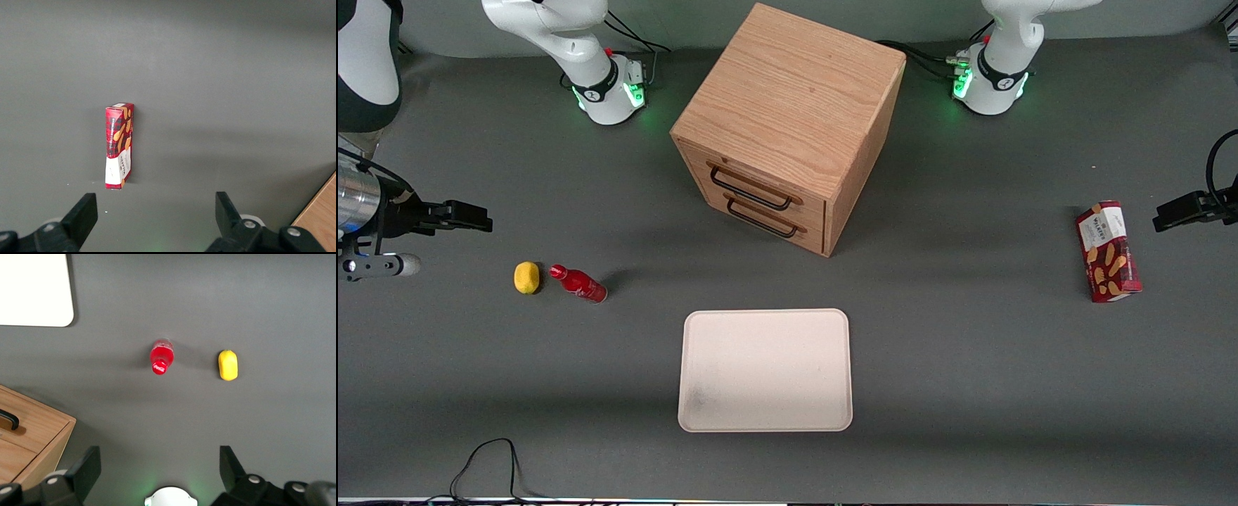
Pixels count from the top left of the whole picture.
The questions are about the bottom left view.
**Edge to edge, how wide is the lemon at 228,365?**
4.8 centimetres

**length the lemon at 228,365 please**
7.8 centimetres

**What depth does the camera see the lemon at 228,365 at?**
50.6 centimetres

